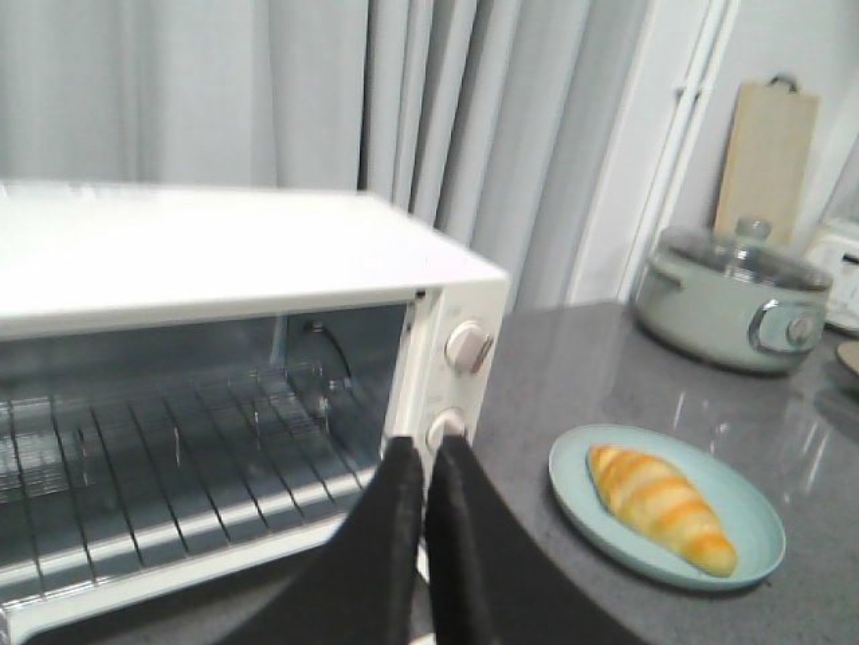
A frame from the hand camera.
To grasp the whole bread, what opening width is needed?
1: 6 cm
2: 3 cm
1
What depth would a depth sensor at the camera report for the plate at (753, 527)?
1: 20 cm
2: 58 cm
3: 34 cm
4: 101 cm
2
